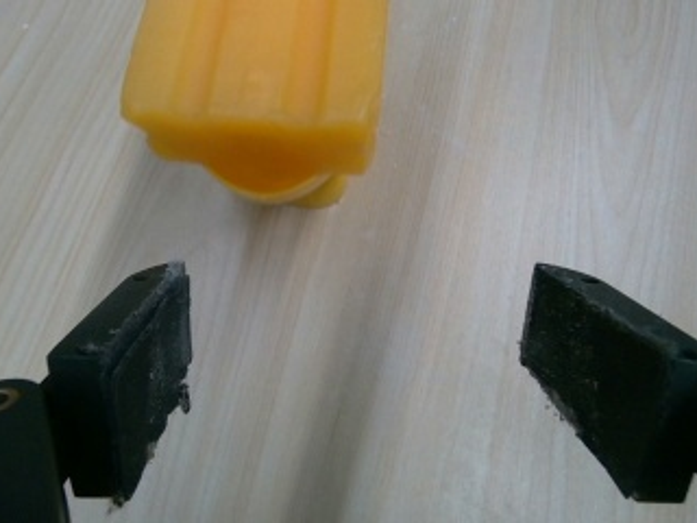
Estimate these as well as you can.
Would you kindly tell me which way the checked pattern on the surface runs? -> It isn't checked; it has wood grain.
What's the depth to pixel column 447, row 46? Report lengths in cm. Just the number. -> 23.4
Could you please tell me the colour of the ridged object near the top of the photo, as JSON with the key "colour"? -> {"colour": "yellow-orange"}
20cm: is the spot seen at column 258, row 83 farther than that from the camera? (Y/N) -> N
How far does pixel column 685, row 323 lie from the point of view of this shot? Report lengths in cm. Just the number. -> 19.5
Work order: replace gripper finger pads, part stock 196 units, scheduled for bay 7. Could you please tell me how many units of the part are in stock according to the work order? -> The work order lists 196 units in stock.
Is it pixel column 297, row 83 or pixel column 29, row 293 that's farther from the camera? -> pixel column 29, row 293
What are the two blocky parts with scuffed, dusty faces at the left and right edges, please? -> Gripper fingers
